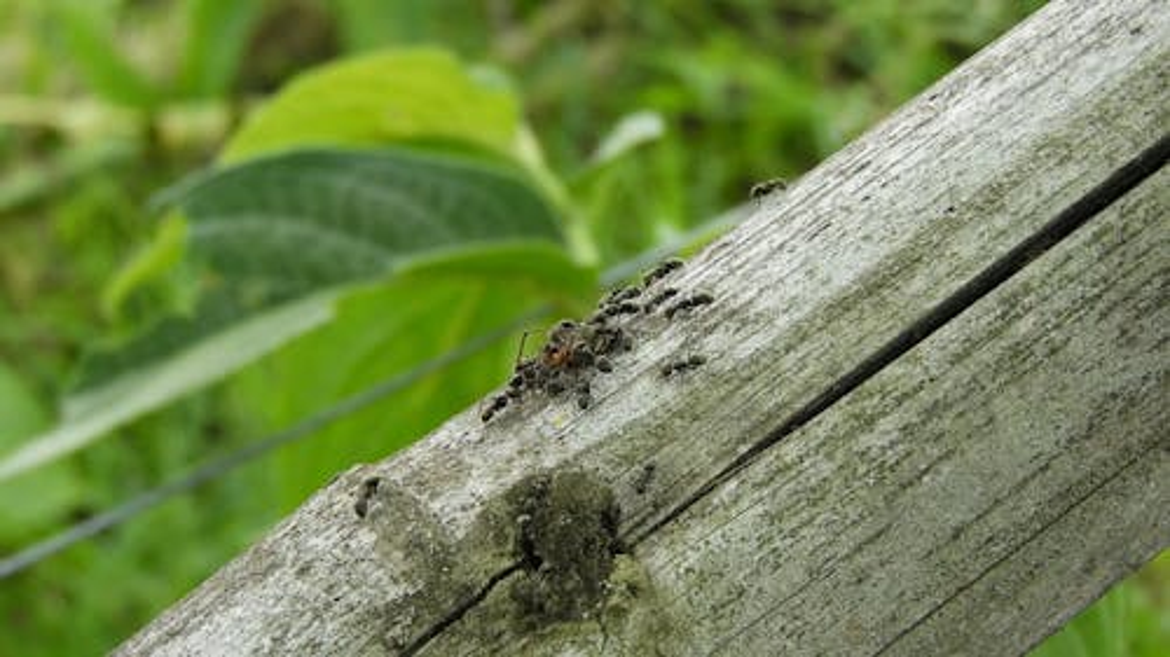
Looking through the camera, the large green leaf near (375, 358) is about 43 cm away.
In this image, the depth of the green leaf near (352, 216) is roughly 40 cm.
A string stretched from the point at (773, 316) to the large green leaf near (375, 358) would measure 17 cm.
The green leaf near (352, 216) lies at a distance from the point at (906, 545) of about 17 cm.
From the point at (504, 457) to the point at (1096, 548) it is 6 cm.
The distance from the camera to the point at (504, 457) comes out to 26 cm.
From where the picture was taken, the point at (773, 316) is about 26 cm away.
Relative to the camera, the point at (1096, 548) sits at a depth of 26 cm.
